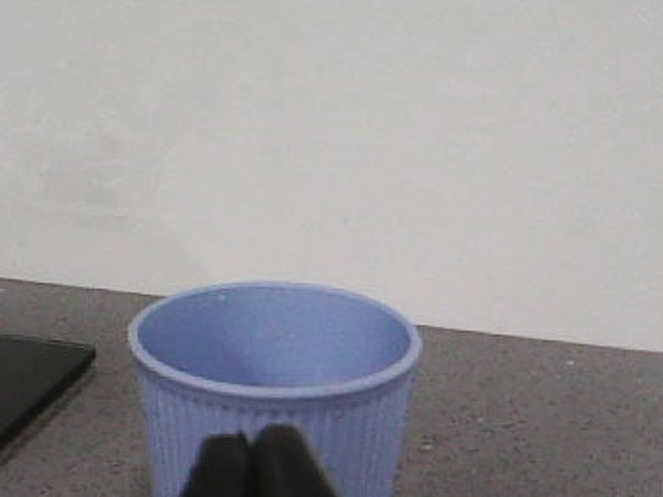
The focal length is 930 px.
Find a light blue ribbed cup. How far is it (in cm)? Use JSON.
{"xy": [245, 356], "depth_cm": 30.5}
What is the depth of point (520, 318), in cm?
54.5
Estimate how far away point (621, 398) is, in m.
0.469
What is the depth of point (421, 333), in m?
0.540
